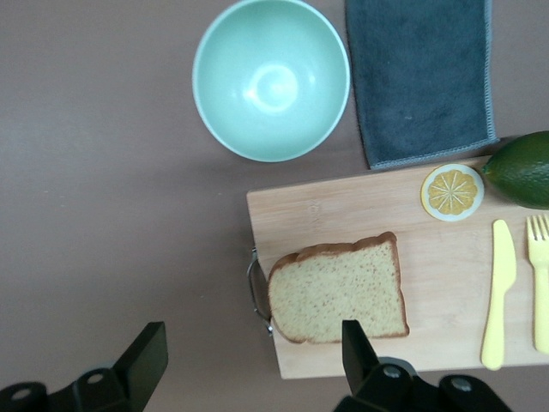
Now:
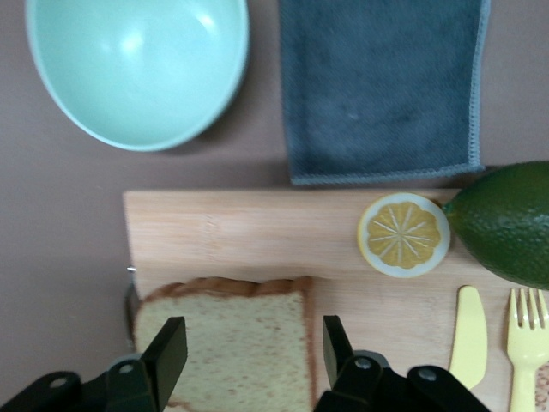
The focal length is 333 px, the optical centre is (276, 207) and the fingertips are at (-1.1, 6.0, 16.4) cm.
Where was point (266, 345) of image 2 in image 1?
[368, 283]
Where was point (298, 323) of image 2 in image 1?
[390, 263]
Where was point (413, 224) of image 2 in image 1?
[458, 184]
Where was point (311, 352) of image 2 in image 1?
[400, 282]
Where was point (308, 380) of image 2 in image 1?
[399, 303]
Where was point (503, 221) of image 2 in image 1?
[523, 171]
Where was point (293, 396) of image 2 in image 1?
[390, 316]
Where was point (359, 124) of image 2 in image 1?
[413, 122]
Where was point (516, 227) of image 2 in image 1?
[532, 173]
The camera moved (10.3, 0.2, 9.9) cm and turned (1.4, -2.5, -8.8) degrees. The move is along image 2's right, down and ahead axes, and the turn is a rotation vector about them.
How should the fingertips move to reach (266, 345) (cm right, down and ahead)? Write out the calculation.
In image 1: (368, 283)
Lens distortion: small
Corrected for the turn = (368, 283) rotated by (-1.4, 2.5, 8.8) degrees = (371, 307)
Shift in x = 371 - 266 = 105 px
Pixels from centre = 371 - 276 = 95 px
Depth = (focal length * move right - pixels from centre * move ahead) / shift = (333 * 10.3 - 95 * 9.9) / 105 = (3429.9 - 940.5) / 105 = 2489.4 / 105 = 23.7 cm
Right of the camera = (x - centre x) * depth / focal length = (266 - 276) * 23.7 / 333 = -0.7 cm
Down from the camera = (y - centre y) * depth / focal length = (345 - 207) * 23.7 / 333 = 9.8 cm
Offset = (right, down, depth) - fingertips = (-0.7, 9.8, 23.7) - (-1.1, 6.0, 16.4) = (0.4, 3.8, 7.3) cm
Would closing now pinch that exact spot? no
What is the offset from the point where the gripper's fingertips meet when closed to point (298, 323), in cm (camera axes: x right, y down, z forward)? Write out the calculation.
In image 1: (390, 263)
Lens distortion: small
Corrected for the turn = (390, 263) rotated by (-1.4, 2.5, 8.8) degrees = (396, 291)
Shift in x = 396 - 298 = 98 px
Pixels from centre = 396 - 276 = 120 px
Depth = (focal length * move right - pixels from centre * move ahead) / shift = (333 * 10.3 - 120 * 9.9) / 98 = (3429.9 - 1188) / 98 = 2241.9 / 98 = 22.9 cm
Right of the camera = (x - centre x) * depth / focal length = (298 - 276) * 22.9 / 333 = 1.5 cm
Down from the camera = (y - centre y) * depth / focal length = (323 - 207) * 22.9 / 333 = 8.0 cm
Offset = (right, down, depth) - fingertips = (1.5, 8.0, 22.9) - (-1.1, 6.0, 16.4) = (2.6, 2.0, 6.5) cm
Would closing now pinch that exact spot? no
